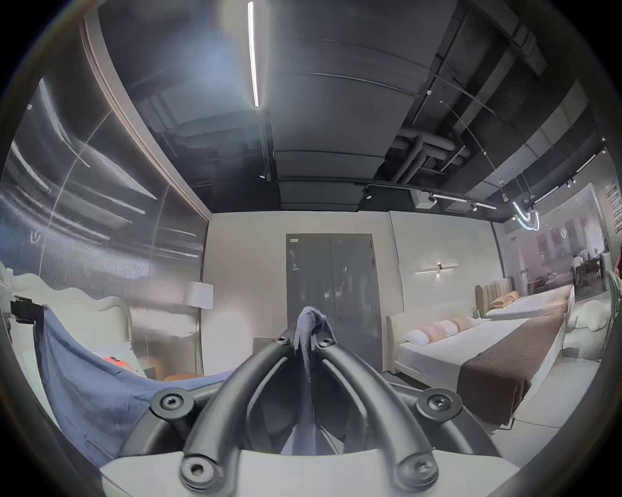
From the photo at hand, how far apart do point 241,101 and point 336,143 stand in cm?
112.3

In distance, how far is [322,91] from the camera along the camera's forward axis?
1139 millimetres

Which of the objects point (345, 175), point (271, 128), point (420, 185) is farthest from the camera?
point (420, 185)

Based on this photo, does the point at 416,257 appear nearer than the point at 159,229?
No

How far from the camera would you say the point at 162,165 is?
149.2cm

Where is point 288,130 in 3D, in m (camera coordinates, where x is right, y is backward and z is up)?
(-0.217, -1.556, 1.166)

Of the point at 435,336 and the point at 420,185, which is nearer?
the point at 435,336

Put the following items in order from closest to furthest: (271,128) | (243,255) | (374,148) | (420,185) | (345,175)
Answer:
(271,128)
(374,148)
(345,175)
(243,255)
(420,185)

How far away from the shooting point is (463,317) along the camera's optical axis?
7.428 ft

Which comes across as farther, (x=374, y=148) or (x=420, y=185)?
(x=420, y=185)

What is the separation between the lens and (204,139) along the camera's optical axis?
7.415 feet

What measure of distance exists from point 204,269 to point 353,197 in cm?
266.7

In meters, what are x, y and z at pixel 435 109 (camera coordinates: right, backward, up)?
(2.168, -2.084, 2.429)

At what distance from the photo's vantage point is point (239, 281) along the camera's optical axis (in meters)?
2.661

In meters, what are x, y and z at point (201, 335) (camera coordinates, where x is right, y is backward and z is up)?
(-1.686, -2.318, -1.316)

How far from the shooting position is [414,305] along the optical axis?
2.721 meters

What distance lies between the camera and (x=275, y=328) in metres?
2.500

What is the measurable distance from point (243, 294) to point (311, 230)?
1486 mm

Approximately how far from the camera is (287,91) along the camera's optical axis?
44.11 inches

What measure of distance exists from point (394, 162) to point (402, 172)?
280mm

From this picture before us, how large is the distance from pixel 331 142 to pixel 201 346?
329.1 cm

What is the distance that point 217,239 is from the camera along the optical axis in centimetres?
284.3

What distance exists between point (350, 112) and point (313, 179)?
43.39 inches
